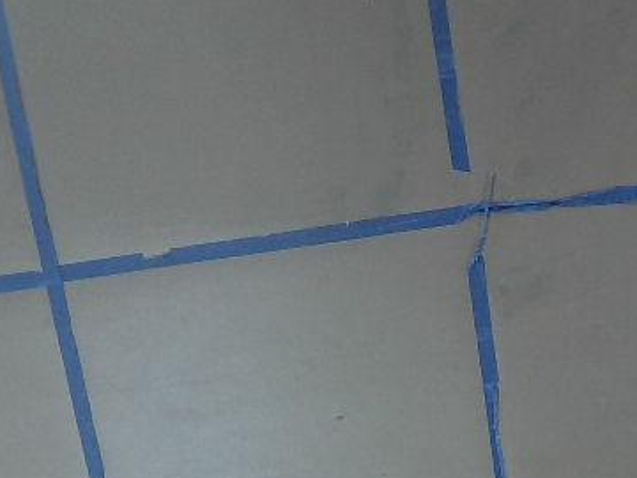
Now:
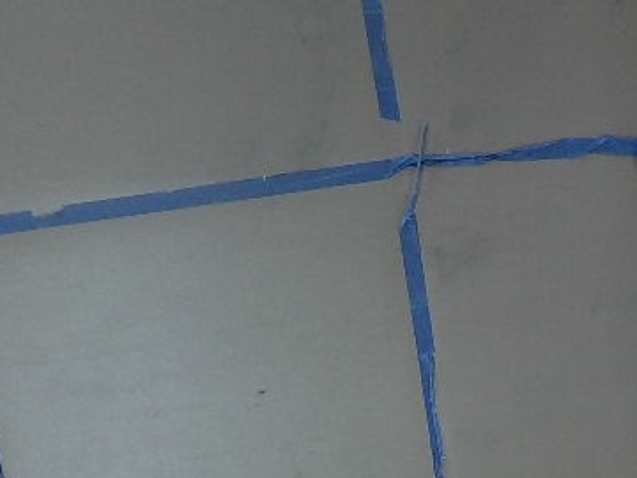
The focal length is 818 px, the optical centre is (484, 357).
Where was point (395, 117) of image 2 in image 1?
[466, 169]
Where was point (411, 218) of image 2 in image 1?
[479, 259]
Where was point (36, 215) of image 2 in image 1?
[146, 257]
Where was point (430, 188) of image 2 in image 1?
[497, 232]
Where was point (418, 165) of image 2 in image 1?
[486, 211]
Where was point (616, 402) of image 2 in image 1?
out of view
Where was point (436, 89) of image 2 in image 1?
[502, 142]
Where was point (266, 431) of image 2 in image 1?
[343, 454]
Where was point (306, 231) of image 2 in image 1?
[384, 270]
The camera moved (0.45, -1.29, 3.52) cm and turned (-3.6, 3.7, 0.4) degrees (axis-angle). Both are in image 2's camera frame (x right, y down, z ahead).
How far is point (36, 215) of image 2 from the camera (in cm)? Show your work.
Same point in image 1: (146, 257)
Lens distortion: small
Without the rotation = (146, 257) rotated by (3.6, -3.7, -0.4) degrees = (78, 203)
Shift in x = 78 - 36 = 42 px
Pixels from centre = 78 - 484 = -406 px
Depth = (focal length × move right - pixels from centre × move ahead) / shift = (818 × 0.45 - (-406) × 3.52) / 42 = (368.1 - (-1429.12)) / 42 = 1797.22 / 42 = 42.8 cm
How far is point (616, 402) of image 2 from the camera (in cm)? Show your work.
Same point in image 1: out of view, so can't triangulate
Depth ≈ 47.5 cm
